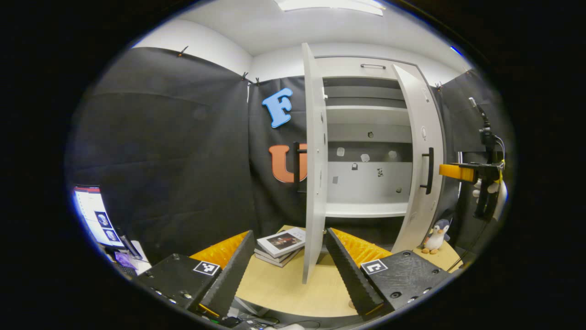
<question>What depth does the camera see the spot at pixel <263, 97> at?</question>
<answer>approx. 1.045 m</answer>
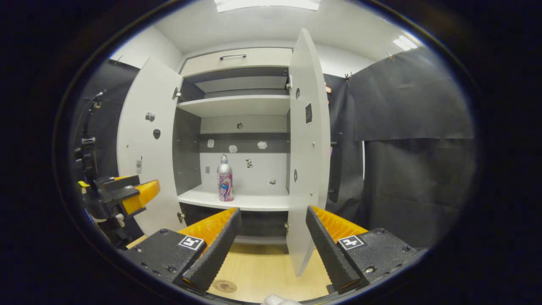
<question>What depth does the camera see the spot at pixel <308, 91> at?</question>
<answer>approx. 0.237 m</answer>
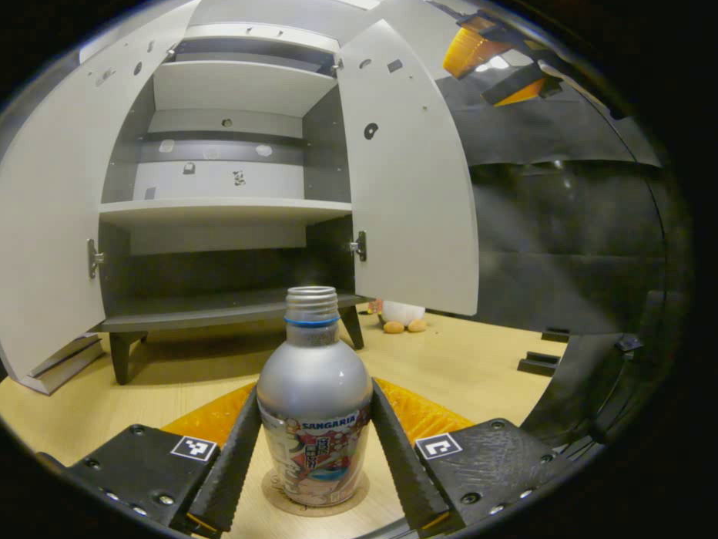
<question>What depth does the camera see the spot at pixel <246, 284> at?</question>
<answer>approx. 0.584 m</answer>
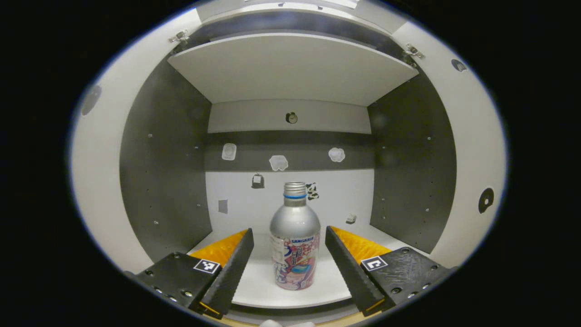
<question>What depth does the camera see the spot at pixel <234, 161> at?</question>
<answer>approx. 0.355 m</answer>
